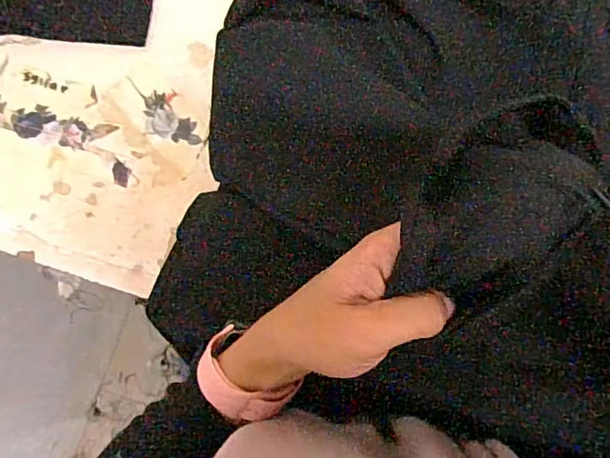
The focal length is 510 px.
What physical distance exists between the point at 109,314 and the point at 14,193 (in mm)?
129

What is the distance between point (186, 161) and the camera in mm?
421

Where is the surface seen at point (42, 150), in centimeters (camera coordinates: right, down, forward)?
(-22.2, -6.7, 44.2)

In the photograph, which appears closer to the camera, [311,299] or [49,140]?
[311,299]

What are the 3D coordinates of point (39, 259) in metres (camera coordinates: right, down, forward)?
(-0.217, 0.025, 0.428)

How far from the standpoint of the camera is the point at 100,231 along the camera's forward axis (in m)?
0.426

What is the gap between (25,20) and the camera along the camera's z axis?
450 mm

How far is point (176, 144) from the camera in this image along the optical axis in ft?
1.394

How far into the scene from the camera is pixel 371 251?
8.84 inches

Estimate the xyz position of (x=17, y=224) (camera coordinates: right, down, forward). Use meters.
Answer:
(-0.239, -0.004, 0.434)

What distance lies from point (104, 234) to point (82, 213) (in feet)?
0.086

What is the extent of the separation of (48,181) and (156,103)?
11.2 cm

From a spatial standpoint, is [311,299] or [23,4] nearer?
[311,299]

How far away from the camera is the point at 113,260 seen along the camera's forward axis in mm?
419

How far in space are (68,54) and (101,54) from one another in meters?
0.030

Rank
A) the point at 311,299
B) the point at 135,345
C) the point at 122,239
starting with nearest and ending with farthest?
the point at 311,299 → the point at 122,239 → the point at 135,345

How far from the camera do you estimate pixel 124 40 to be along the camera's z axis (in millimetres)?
444

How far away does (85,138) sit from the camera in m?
0.436

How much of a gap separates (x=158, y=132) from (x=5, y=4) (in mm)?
183

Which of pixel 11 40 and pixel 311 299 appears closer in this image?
pixel 311 299

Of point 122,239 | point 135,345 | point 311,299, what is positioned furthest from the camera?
point 135,345

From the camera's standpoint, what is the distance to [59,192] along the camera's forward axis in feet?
1.430

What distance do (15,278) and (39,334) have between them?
5.1cm
